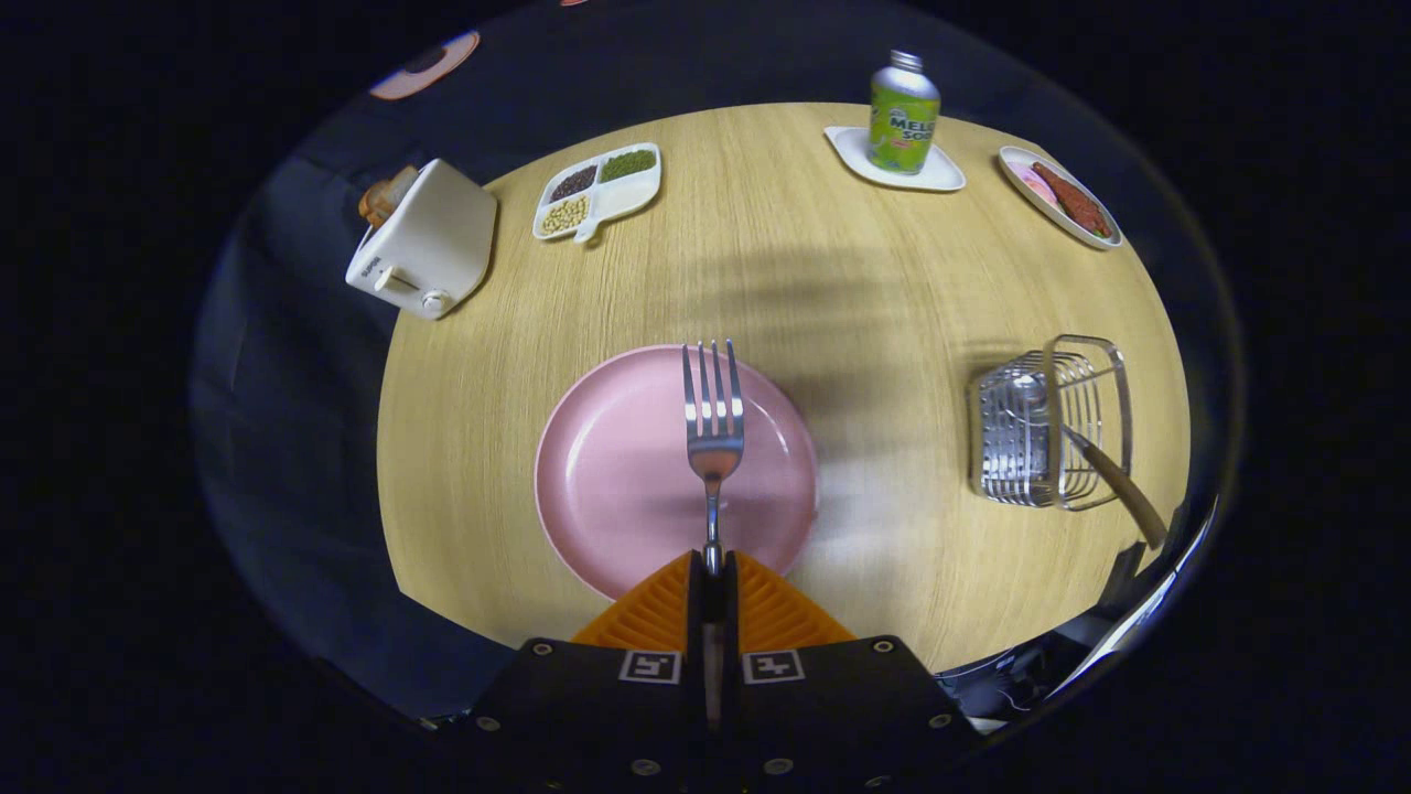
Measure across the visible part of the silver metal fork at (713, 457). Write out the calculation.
Physical size ≈ 2.4 cm
Edges: (688, 459), (742, 455)
Size in the image = √((742 - 688)² + (459 - 455)²) = 54 px
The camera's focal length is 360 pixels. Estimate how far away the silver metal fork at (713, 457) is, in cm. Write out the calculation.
Distance = focal length · physical size / size in the image = 360 · 2.4 / 54 = 16.0 cm
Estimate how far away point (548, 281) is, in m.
0.324
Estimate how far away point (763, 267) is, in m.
0.272
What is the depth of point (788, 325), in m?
0.260
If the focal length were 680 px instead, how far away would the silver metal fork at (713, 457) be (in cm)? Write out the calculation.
Distance = focal length · physical size / size in the image = 680 · 2.4 / 54 = 30.2 cm
